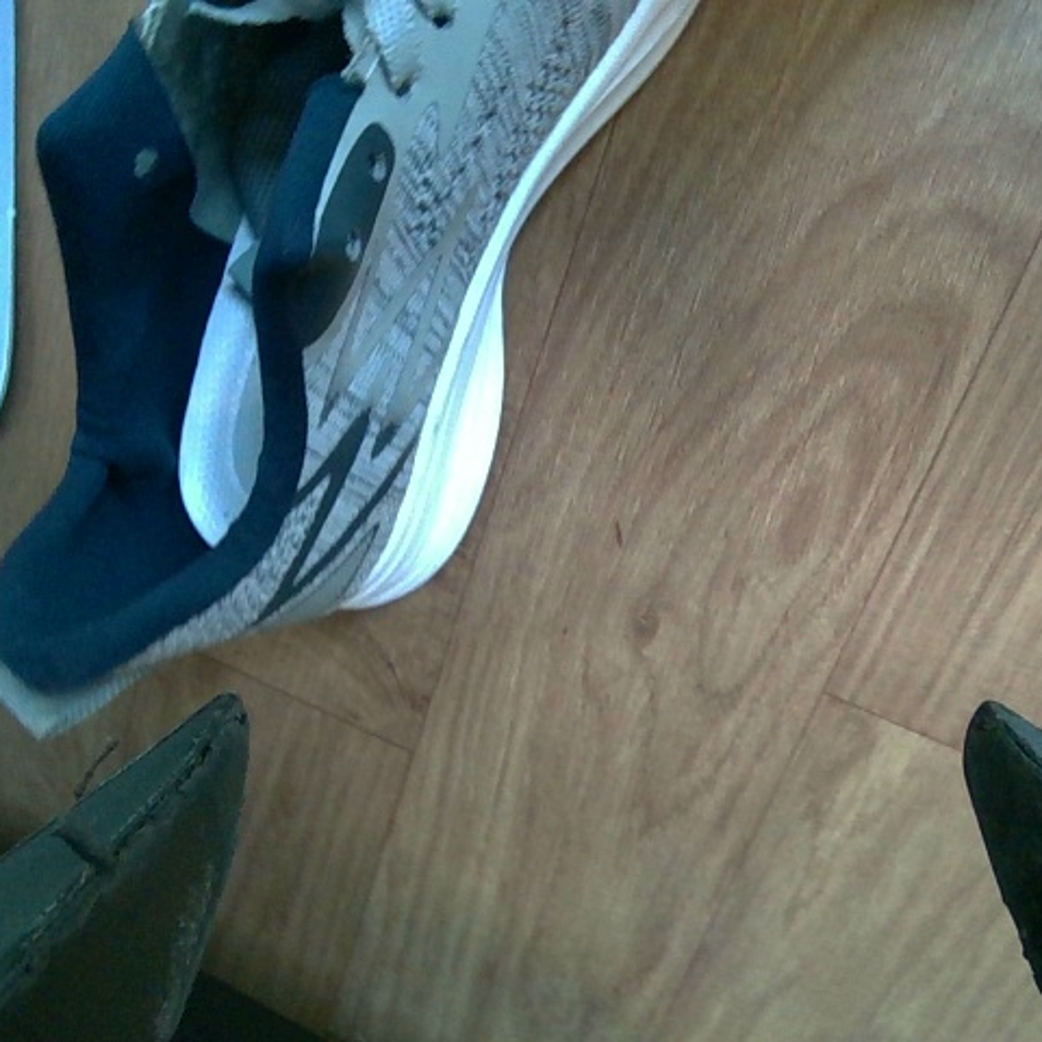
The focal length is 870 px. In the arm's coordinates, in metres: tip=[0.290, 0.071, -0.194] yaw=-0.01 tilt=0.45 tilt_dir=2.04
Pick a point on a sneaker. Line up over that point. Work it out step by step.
Sneaker: pixel (331, 326)
Going straight down, the gripper lands at: (675, 551)
Error right in the picture ~ -0.057 m
Error up in the picture ~ 0.050 m
Picture right, in the arm's axes = (cos(yaw), sin(yaw)) = (cos(-0.01), sin(-0.01)) = (1.000, -0.010)
Picture up, in the arm's axes = (-sin(yaw), cos(yaw)) = (0.010, 1.000)
Move = error right * picture right + error up * picture up = -0.057 * (1.000, -0.010) + 0.050 * (0.010, 1.000) = (-0.057, 0.051) m
Goal = tip + move = (0.290, 0.071) + (-0.057, 0.051) = (0.233, 0.122) m
Distance to move = sqrt((-0.057)**2 + 0.051**2) = 0.076 m
Lined up already (within 0.02 m)? 0.076 >= 0.02, so no
